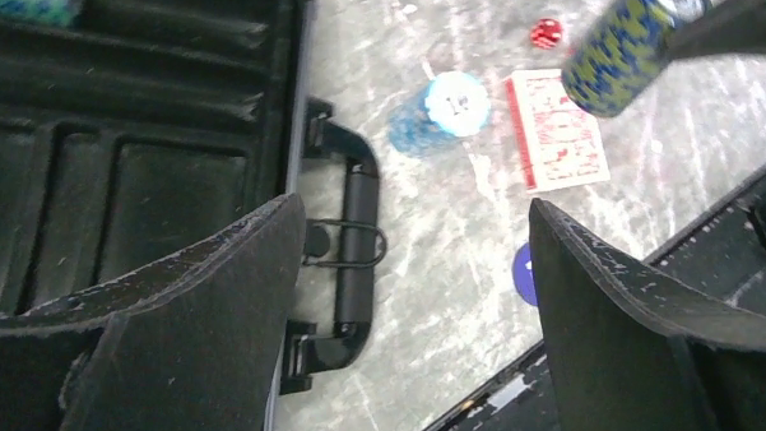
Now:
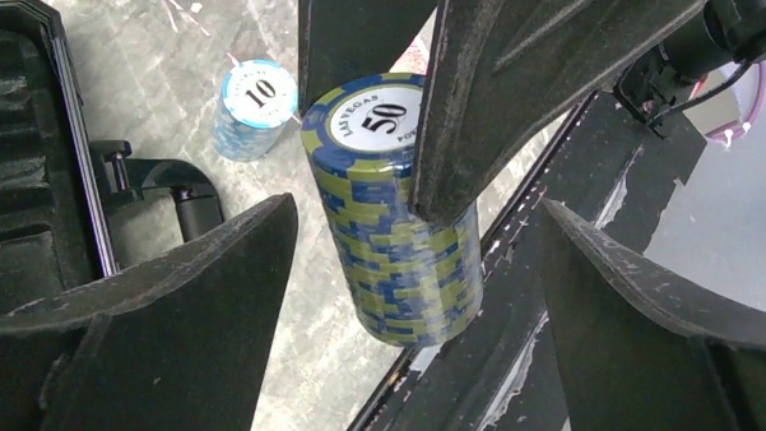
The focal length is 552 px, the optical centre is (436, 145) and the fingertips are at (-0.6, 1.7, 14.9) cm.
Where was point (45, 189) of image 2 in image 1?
[250, 122]
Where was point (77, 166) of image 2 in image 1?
[290, 111]
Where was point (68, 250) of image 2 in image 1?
[260, 180]
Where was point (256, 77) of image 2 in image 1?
[458, 88]
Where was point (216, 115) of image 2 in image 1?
[403, 108]
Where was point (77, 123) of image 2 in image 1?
[303, 75]
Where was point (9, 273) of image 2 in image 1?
[202, 182]
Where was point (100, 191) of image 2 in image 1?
[304, 139]
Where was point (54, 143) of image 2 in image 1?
[279, 86]
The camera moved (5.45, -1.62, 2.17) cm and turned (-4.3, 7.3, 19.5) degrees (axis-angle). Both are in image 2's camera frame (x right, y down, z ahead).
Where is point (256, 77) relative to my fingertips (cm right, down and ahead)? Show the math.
In image 1: (458, 88)
Lens distortion: small
Corrected for the turn = (458, 88) rotated by (4.3, -7.3, -19.5) degrees = (361, 54)
Parallax in x = 361 - 256 = 105 px
Pixels from centre = 361 - 436 = -75 px
Depth = (focal length × move right - pixels from centre × move ahead) / parallax = (552 × 5.45 - (-75) × 2.17) / 105 = (3008.4 - (-162.75)) / 105 = 3171.15 / 105 = 30.2 cm
Right of the camera = (x - centre x) × depth / focal length = (256 - 436) × 30.2 / 552 = -9.8 cm
Down from the camera = (y - centre y) × depth / focal length = (77 - 145) × 30.2 / 552 = -3.7 cm
From the fingertips = (right, down, depth) - fingertips = (-9.8, -3.7, 30.2) - (-0.6, 1.7, 14.9) = (-9.2, -5.4, 15.3) cm
Would the fingertips close on that exact spot? no
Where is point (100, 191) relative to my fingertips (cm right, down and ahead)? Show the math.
In image 1: (304, 139)
Lens distortion: small
Corrected for the turn = (304, 139) rotated by (4.3, -7.3, -19.5) degrees = (227, 156)
Parallax in x = 227 - 100 = 127 px
Pixels from centre = 227 - 436 = -209 px
Depth = (focal length × move right - pixels from centre × move ahead) / parallax = (552 × 5.45 - (-209) × 2.17) / 127 = (3008.4 - (-453.53)) / 127 = 3461.93 / 127 = 27.3 cm
Right of the camera ≈ -16.9 cm
Down from the camera ≈ 2.3 cm
From the fingertips = (right, down, depth) - fingertips = (-16.9, 2.3, 27.3) - (-0.6, 1.7, 14.9) = (-16.3, 0.6, 12.4) cm
Would the fingertips close on that exact spot? no
